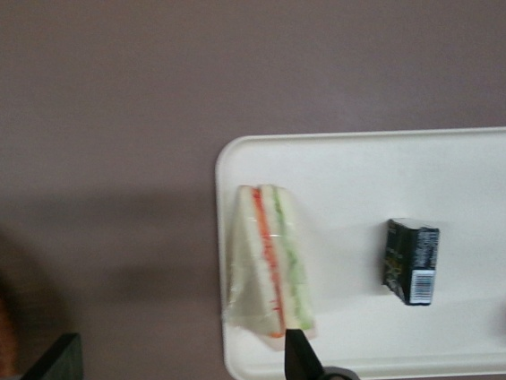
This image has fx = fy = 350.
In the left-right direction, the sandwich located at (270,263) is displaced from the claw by 47 mm right.
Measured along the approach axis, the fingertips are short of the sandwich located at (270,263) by 144 mm.
